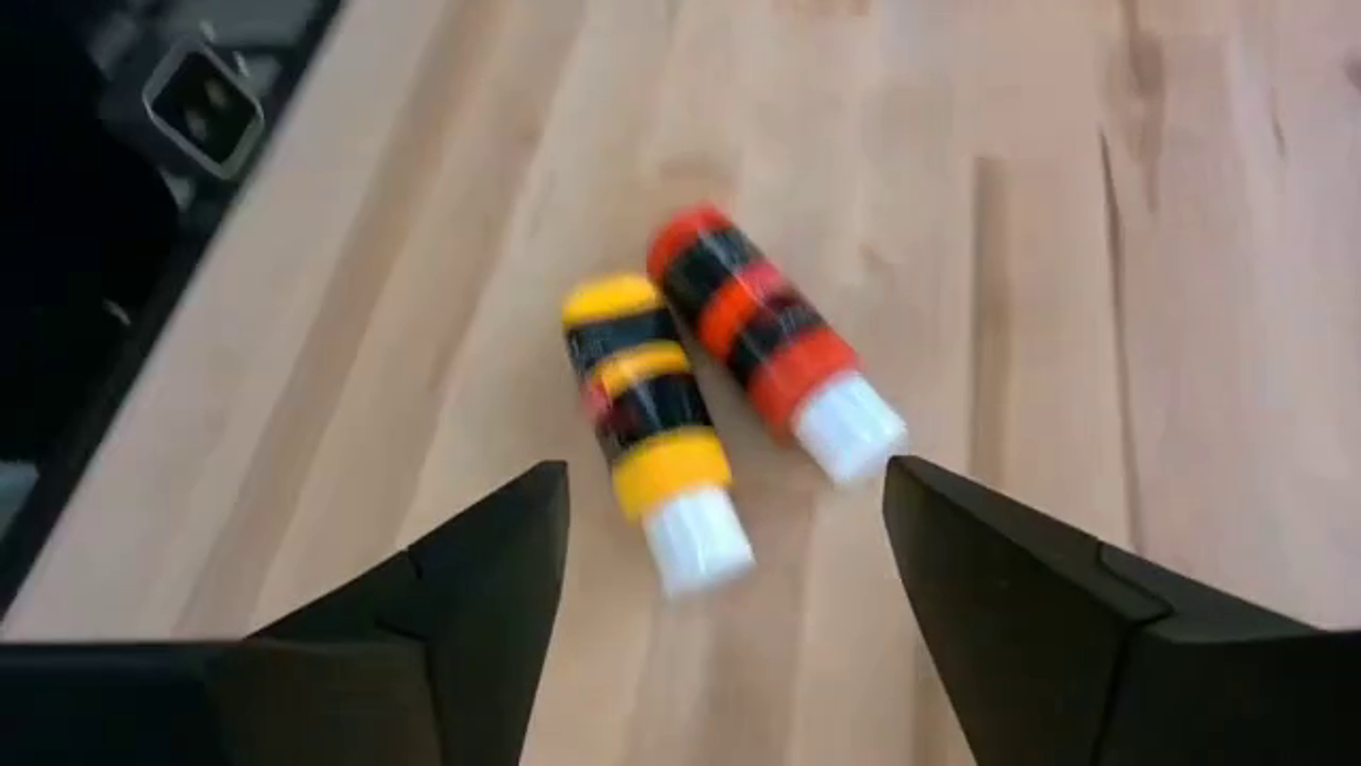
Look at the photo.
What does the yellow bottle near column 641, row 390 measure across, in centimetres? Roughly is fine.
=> Just about 3 cm.
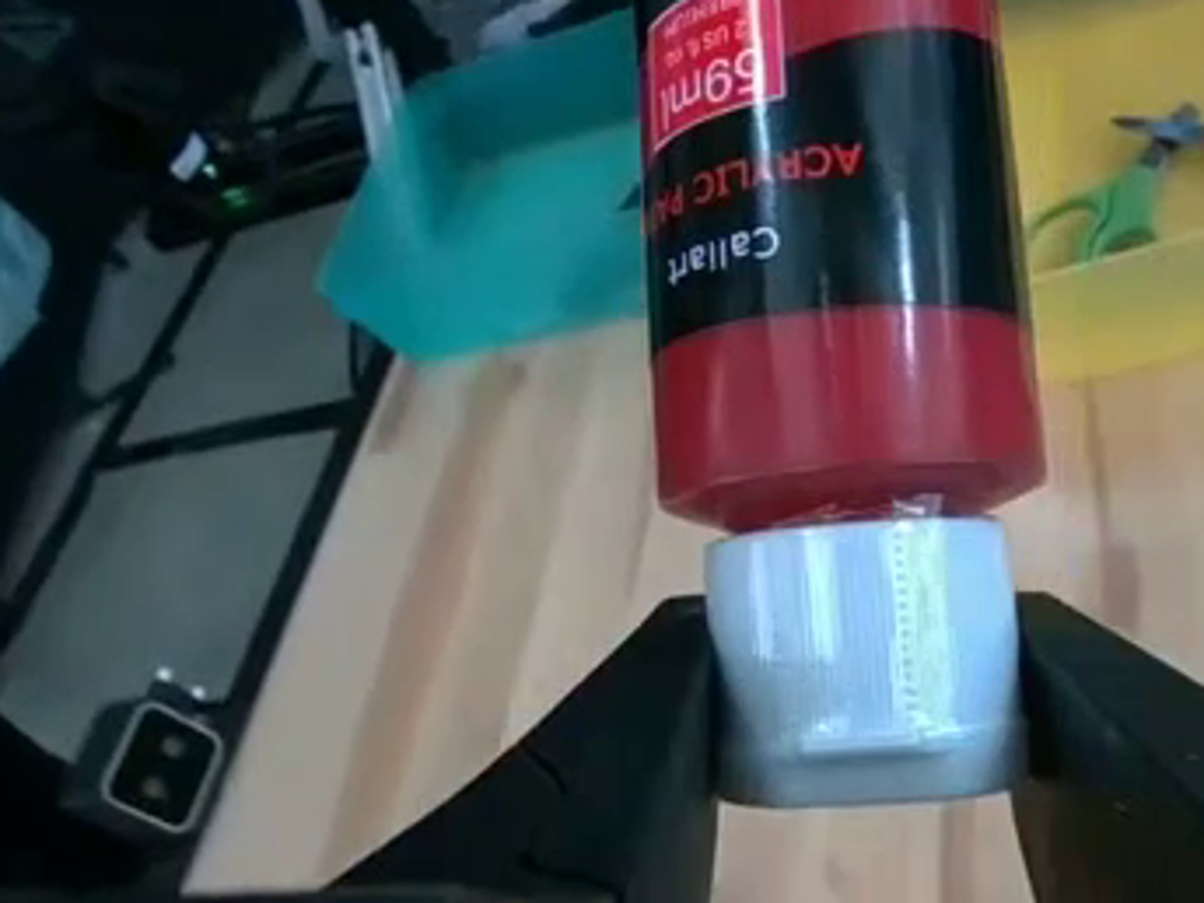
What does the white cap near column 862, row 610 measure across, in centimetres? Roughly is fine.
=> Just about 2 cm.
